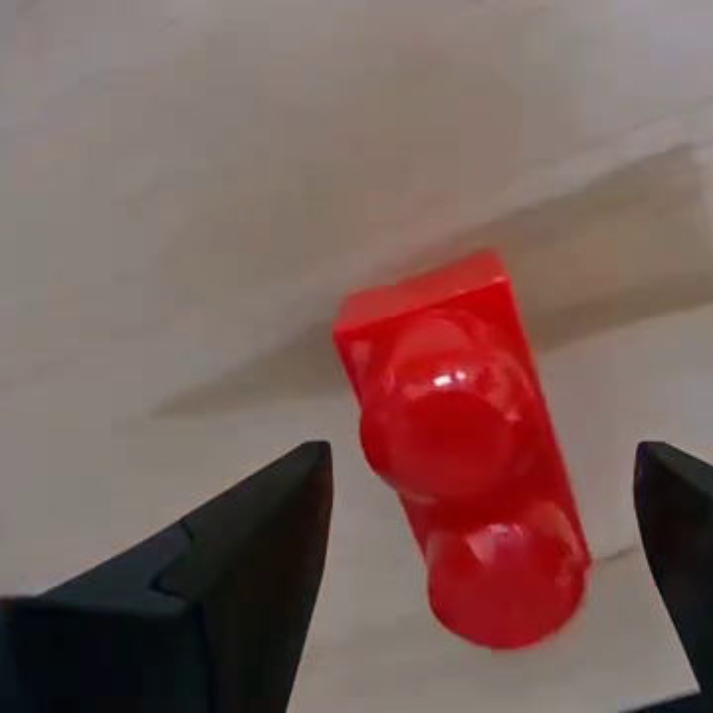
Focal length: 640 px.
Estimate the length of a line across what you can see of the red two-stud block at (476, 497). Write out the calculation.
Actual size: about 6.4 cm
Edge pixels: (411, 278), (520, 646)
Apparent size = sqrt((520 - 411)^2 + (646 - 278)^2) = 384 px
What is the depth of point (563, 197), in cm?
11.6
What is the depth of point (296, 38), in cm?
10.6
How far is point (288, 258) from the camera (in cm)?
12.1
